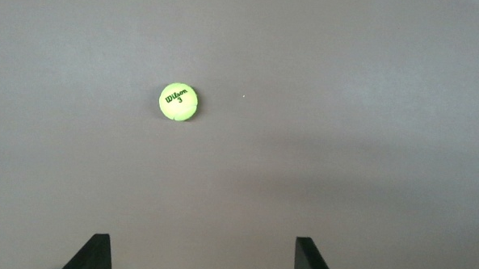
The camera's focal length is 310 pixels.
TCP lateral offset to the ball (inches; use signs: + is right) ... -3
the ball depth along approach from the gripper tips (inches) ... 15
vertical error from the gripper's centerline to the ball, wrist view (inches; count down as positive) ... -3
